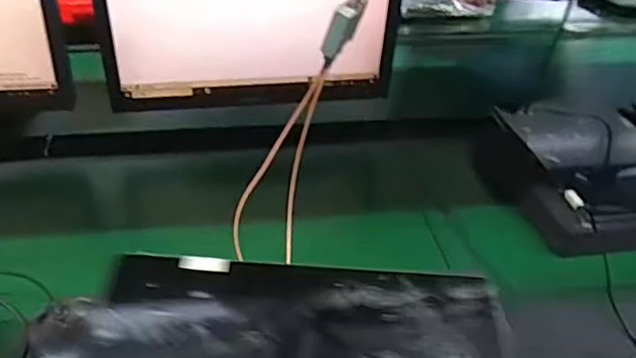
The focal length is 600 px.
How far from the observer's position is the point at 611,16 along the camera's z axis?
1243 millimetres

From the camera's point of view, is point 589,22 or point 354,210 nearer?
point 354,210

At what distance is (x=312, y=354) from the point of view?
771mm

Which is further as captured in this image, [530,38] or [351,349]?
[530,38]

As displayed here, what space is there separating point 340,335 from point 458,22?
2.377 ft

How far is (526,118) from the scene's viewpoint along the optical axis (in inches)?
31.40

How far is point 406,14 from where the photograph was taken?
1.152 meters

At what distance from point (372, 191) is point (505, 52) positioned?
623 mm

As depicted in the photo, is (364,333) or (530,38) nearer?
(364,333)

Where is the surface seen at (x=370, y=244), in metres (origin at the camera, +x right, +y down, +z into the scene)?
(0.071, 0.090, 0.826)

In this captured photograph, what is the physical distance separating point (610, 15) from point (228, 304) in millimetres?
998

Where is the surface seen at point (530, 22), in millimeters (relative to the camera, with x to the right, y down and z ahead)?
(442, -324, 1251)

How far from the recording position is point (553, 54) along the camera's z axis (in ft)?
4.127

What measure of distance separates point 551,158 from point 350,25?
0.452 metres

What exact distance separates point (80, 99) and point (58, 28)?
9.5 cm

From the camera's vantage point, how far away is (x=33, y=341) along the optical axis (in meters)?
0.467

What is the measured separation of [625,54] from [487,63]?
261 millimetres

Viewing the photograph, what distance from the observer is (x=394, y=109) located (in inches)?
50.38

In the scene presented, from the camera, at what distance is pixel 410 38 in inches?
45.86

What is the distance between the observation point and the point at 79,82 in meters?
0.748

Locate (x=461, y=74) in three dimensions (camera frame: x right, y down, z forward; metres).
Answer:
(0.314, -0.228, 1.314)

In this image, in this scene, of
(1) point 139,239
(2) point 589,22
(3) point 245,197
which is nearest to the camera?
(3) point 245,197

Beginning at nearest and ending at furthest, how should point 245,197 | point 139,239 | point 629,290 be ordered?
1. point 245,197
2. point 629,290
3. point 139,239
